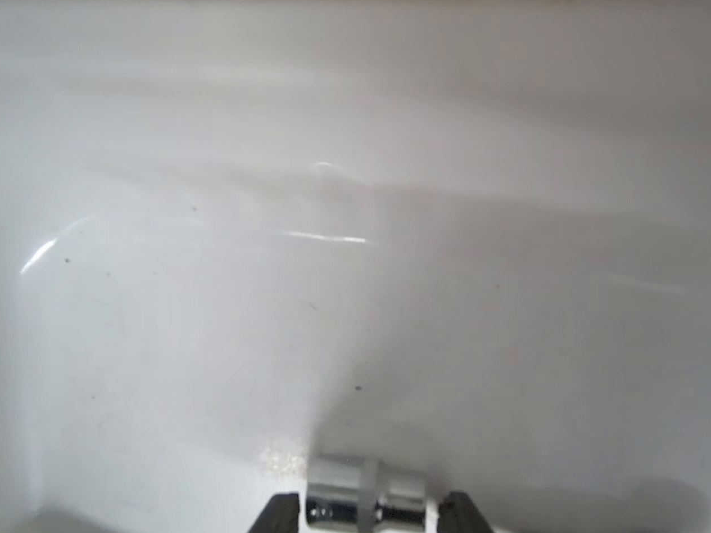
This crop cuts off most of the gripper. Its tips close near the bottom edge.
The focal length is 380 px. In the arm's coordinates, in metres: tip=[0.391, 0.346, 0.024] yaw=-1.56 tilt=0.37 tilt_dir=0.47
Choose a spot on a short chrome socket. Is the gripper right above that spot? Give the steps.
Short chrome socket: pixel (365, 503)
Spot straight below the gripper: (360, 520)
Offset right in the picture ≈ 0.002 m
Offset up in the picture ≈ 0.007 m
Picture right, in the arm's axes = (cos(yaw), sin(yaw)) = (cos(-1.56), sin(-1.56)) = (0.011, -1.000)
Picture up, in the arm's axes = (-sin(yaw), cos(yaw)) = (1.000, 0.011)
Move = offset right × picture right + offset up × picture up = 0.002 × (0.011, -1.000) + 0.007 × (1.000, 0.011) = (0.007, -0.002) m
Goal = tip + move = (0.391, 0.346) + (0.007, -0.002) = (0.398, 0.344) m
Length of the move = √(0.007² + (-0.002)²) = 0.007 m
Lined up (within 0.02 m)? 0.007 < 0.02, so yes
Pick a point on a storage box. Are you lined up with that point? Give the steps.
Storage box: pixel (167, 348)
Spot straight below the gripper: (360, 520)
Offset right in the picture ≈ -0.058 m
Offset up in the picture ≈ 0.037 m
Picture right, in the arm's axes = (cos(yaw), sin(yaw)) = (cos(-1.56), sin(-1.56)) = (0.011, -1.000)
Picture up, in the arm's axes = (-sin(yaw), cos(yaw)) = (1.000, 0.011)
Move = offset right × picture right + offset up × picture up = -0.058 × (0.011, -1.000) + 0.037 × (1.000, 0.011) = (0.036, 0.058) m
Goal = tip + move = (0.391, 0.346) + (0.036, 0.058) = (0.427, 0.404) m
Length of the move = √(0.036² + 0.058²) = 0.068 m
Lined up (within 0.02 m)? 0.068 ≥ 0.02, so no
